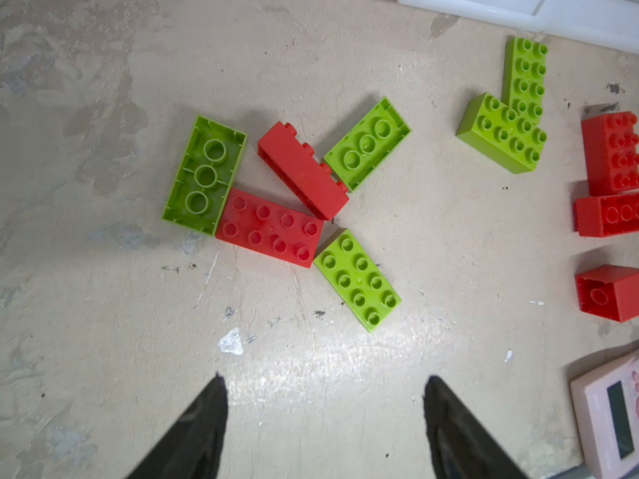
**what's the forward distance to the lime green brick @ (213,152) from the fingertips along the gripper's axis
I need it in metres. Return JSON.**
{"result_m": 0.131}

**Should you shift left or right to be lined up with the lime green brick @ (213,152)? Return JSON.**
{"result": "left"}

